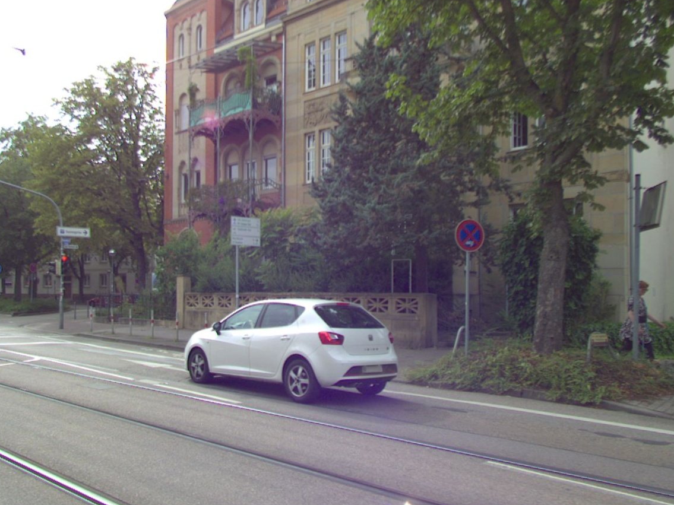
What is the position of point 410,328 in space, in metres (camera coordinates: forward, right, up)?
(8.22, 0.98, -1.01)

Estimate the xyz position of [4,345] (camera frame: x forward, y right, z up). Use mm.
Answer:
(16033, -9607, -2605)

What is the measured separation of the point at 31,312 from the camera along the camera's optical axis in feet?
127

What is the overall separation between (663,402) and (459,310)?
1112 cm

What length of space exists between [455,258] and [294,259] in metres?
5.51

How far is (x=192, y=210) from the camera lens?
28.3 metres

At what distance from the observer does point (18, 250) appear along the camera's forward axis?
37.7 metres

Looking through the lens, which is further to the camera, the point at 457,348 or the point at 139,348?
the point at 139,348

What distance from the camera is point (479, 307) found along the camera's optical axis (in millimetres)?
21269

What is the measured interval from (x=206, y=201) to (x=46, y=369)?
58.1 feet

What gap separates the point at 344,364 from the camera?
7555 millimetres

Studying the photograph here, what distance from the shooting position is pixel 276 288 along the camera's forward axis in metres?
19.4

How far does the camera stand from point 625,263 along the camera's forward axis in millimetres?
18871

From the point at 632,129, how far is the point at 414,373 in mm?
5513

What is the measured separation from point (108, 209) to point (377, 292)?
21768 millimetres

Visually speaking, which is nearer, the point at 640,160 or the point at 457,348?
the point at 457,348

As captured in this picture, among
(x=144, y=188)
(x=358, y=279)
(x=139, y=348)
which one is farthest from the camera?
(x=144, y=188)

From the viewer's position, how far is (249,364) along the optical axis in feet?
28.7

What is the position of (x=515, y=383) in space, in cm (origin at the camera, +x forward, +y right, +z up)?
(998, 286, -207)

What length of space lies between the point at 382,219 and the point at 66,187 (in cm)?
2339

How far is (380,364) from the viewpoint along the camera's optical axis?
754cm

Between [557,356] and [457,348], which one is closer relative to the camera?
[557,356]

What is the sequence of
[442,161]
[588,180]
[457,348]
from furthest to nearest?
[442,161], [457,348], [588,180]
